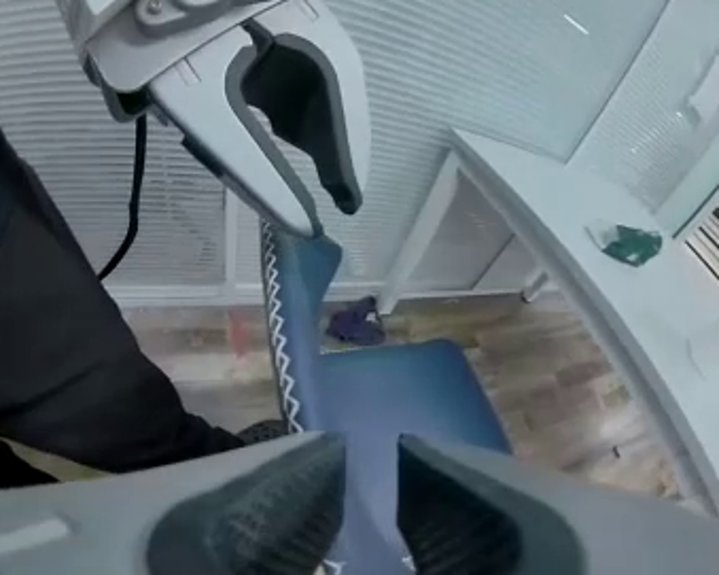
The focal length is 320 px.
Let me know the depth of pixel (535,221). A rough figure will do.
57 cm
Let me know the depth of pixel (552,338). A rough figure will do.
152 cm
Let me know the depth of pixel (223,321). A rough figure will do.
109 cm
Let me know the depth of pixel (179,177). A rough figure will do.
74 cm
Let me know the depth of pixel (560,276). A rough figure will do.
54 cm
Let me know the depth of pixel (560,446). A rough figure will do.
110 cm
